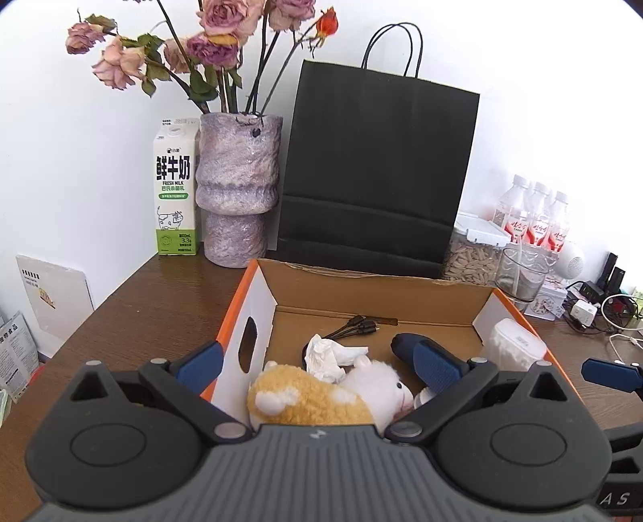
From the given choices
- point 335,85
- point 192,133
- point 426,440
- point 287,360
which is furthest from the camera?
point 192,133

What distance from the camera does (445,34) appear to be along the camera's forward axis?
0.37 m

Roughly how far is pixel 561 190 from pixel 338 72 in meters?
0.51

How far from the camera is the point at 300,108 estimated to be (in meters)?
0.37

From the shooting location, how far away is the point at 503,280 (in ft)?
1.35

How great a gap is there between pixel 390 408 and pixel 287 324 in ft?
0.58

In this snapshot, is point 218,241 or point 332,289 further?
point 218,241

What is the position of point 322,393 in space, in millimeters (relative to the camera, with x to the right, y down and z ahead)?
(2, 91, 204)

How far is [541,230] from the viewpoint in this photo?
1.510 feet

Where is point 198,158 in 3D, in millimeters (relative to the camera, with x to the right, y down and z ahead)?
(-192, -176, 429)

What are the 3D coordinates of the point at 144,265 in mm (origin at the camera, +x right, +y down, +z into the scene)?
(-294, -5, 443)

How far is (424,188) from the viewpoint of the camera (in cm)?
39.4

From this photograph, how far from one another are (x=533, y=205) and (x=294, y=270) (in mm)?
464

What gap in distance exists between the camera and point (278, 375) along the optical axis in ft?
0.70

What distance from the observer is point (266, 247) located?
1.660 ft

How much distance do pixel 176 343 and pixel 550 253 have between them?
664mm

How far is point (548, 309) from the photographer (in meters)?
0.43

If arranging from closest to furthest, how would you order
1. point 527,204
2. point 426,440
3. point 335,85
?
point 426,440 < point 335,85 < point 527,204

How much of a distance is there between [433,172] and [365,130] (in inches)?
4.34

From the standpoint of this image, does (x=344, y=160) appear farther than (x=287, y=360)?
Yes

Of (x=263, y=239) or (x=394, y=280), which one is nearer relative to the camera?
(x=394, y=280)

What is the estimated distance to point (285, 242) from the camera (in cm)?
44.4

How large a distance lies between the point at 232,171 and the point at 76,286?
0.68 metres
